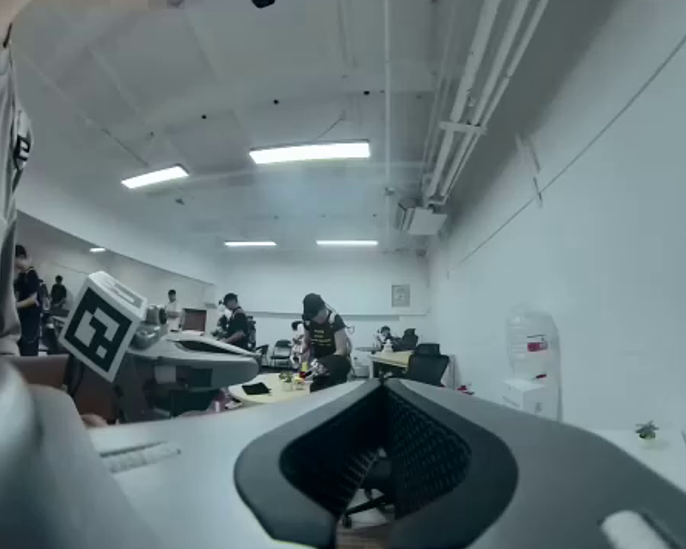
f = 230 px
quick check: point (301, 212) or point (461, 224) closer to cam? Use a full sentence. Comparing how far point (301, 212) and point (461, 224) are from the camera, the nearer is point (461, 224).
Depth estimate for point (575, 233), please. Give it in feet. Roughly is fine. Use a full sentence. The estimated depth of point (575, 233) from the camera is 3 ft.
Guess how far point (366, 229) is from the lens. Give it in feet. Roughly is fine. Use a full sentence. From the look of it, point (366, 229) is 16 ft from the camera.
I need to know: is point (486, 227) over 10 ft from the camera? no
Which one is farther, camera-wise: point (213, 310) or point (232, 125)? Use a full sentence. In this photo, of point (213, 310) and point (232, 125), the more distant one is point (213, 310).
